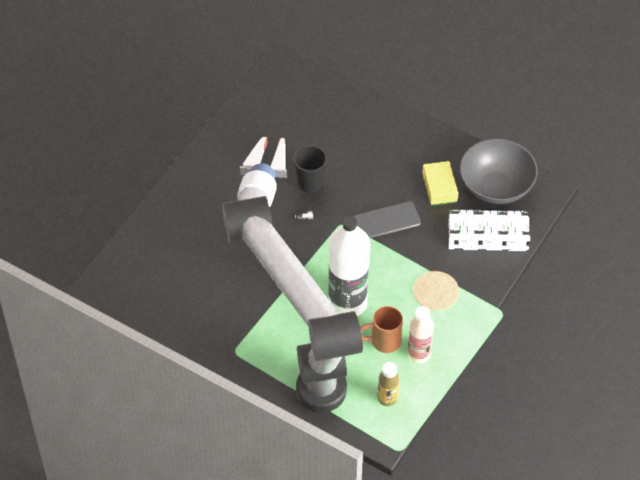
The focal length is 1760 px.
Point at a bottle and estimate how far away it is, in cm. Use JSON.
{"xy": [420, 336], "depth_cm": 382.9}
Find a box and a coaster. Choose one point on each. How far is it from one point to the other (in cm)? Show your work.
Box: pixel (488, 230), depth: about 408.0 cm
Coaster: pixel (435, 290), depth: about 402.6 cm
Offset in the image plane: about 18.7 cm
Depth offset = 408.0 - 402.6 = 5.4 cm
Distance = sqrt(offset in the image plane^2 + depth offset^2) = sqrt(18.7^2 + 5.4^2) = 19.5 cm
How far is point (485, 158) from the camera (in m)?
4.225
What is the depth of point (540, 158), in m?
5.050
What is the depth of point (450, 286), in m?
4.032
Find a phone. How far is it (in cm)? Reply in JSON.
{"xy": [388, 219], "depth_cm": 413.6}
